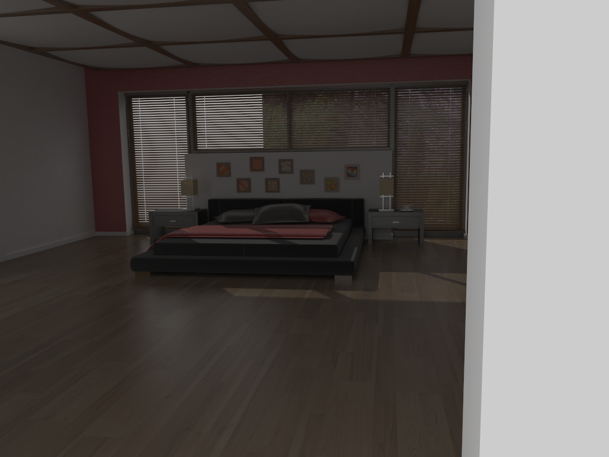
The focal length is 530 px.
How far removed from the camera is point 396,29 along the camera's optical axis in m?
5.28

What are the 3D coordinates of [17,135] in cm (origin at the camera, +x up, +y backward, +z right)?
(110, -626, -341)

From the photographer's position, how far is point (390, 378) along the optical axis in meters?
2.72

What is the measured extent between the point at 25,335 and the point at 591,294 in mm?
3527

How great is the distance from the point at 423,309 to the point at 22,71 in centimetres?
550

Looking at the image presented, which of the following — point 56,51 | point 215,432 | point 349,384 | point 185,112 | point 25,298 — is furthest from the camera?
point 185,112

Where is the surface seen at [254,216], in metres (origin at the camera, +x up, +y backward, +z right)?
(0.15, -6.71, -0.64)

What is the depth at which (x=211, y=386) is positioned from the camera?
2656 millimetres

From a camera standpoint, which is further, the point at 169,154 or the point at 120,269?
the point at 169,154

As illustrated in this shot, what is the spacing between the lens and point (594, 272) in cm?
84

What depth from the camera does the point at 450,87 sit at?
704 centimetres

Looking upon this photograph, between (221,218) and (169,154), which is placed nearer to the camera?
(221,218)

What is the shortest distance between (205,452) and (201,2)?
3443 millimetres

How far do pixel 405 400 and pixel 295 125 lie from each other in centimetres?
548

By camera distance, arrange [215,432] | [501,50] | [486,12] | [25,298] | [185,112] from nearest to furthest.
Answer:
1. [501,50]
2. [486,12]
3. [215,432]
4. [25,298]
5. [185,112]

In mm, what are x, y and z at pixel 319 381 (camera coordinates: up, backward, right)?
(-782, -2695, 74)

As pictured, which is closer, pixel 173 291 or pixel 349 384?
pixel 349 384

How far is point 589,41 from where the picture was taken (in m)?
0.80

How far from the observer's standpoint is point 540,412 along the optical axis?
0.89m

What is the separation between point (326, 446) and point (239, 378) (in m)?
0.78

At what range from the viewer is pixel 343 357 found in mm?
3014

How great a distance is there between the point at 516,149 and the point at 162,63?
21.8 ft

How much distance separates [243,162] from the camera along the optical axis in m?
7.35
